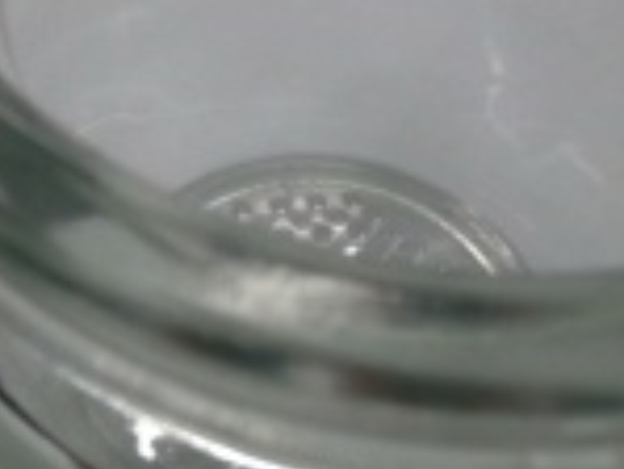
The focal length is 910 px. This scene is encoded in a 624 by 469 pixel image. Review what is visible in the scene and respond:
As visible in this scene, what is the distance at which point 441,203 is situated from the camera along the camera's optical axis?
0.141 meters

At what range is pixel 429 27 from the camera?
16.4cm

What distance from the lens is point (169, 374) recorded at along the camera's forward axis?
7.0 cm

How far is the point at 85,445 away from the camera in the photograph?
75mm

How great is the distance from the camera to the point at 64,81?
0.501ft

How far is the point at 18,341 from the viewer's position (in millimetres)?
74

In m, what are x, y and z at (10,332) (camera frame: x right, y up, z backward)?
(-0.024, -0.008, -0.074)

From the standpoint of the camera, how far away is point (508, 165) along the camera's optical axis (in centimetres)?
14.7

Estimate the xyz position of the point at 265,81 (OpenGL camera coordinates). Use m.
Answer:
(-0.008, 0.027, -0.156)

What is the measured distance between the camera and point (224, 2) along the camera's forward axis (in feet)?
0.539

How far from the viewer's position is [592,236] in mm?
138

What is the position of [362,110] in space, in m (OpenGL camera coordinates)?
(0.008, 0.021, -0.153)
